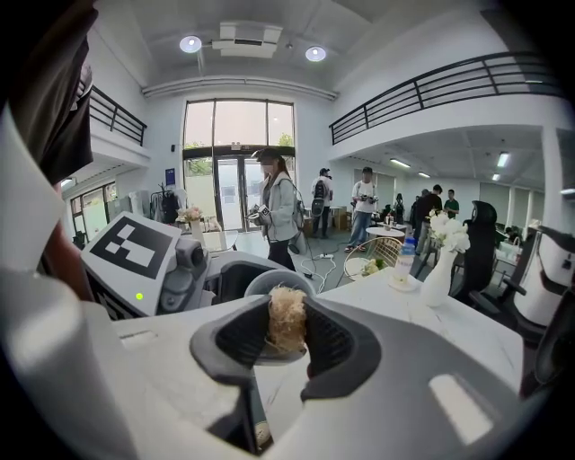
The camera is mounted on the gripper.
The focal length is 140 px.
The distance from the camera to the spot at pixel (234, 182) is 3.81 m.
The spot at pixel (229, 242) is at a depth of 1.15 m.
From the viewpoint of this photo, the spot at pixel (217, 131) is 3.26 m away.
